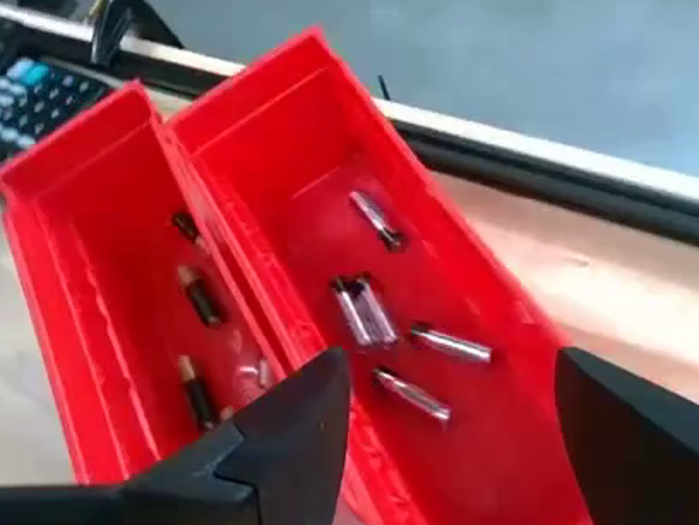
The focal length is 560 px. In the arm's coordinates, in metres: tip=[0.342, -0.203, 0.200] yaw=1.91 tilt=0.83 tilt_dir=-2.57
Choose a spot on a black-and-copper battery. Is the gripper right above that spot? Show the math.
Black-and-copper battery: at (197, 292)
Where the gripper would land: (528, 471)
Offset right in the picture ≈ -0.205 m
Offset up in the picture ≈ 0.116 m
Picture right, in the arm's axes = (cos(yaw), sin(yaw)) = (cos(1.91), sin(1.91)) = (-0.333, 0.943)
Picture up, in the arm's axes = (-sin(yaw), cos(yaw)) = (-0.943, -0.333)
Move = offset right · picture right + offset up · picture up = -0.205 · (-0.333, 0.943) + 0.116 · (-0.943, -0.333) = (-0.041, -0.232) m
New position = tip + move = (0.342, -0.203) + (-0.041, -0.232) = (0.301, -0.435) m
Length of the move = √((-0.041)² + (-0.232)²) = 0.236 m
Lined up (within 0.02 m)? 0.236 ≥ 0.02, so no
